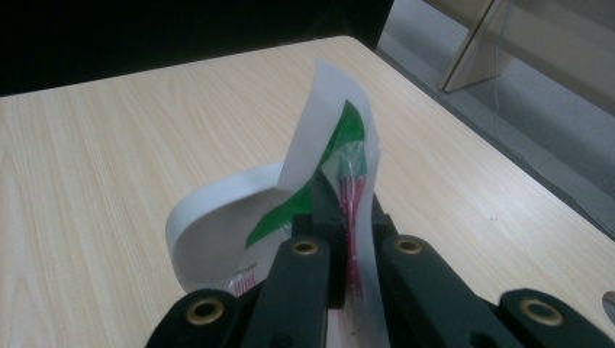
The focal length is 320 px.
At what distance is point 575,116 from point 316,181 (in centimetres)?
229.6

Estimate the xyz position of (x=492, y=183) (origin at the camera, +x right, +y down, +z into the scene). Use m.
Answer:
(0.234, 0.012, 0.396)

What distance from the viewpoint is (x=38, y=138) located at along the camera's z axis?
1.082 ft

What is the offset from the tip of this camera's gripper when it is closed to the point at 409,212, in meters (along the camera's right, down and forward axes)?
(0.104, 0.035, 0.233)

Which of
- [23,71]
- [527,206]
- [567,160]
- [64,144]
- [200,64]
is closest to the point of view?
[64,144]

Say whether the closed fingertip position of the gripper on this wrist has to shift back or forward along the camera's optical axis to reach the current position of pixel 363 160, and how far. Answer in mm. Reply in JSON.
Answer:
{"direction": "back", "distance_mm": 24}

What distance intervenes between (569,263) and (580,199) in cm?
136.7

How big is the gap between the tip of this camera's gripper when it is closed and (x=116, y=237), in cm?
24.6

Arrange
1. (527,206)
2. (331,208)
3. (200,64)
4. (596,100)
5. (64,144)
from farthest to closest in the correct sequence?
1. (596,100)
2. (200,64)
3. (527,206)
4. (64,144)
5. (331,208)

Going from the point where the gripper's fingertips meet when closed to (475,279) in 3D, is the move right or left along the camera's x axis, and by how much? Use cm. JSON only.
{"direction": "right", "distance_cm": 15.5}

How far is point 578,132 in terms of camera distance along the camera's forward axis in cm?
168.2

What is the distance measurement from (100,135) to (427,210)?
371mm

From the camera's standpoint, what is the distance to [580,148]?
159.8cm

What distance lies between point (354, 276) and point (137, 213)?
27.7 centimetres

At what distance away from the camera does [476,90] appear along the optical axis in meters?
1.794

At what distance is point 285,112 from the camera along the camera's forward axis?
16.46 inches

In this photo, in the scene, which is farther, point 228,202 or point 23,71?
point 23,71

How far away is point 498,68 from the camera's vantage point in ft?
6.013

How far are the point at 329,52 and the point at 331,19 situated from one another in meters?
0.627

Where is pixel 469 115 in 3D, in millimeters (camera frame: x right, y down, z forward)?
(839, -305, 1624)

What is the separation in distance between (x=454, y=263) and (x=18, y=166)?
1.444 ft

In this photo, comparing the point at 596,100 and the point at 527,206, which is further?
the point at 596,100

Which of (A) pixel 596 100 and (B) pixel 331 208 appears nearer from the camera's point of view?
(B) pixel 331 208

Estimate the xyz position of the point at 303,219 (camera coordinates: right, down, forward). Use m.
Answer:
(-0.001, 0.013, 0.087)

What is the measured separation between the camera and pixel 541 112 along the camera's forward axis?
175.6 cm

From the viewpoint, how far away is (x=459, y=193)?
0.375 m

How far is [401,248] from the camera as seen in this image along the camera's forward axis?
7.0 centimetres
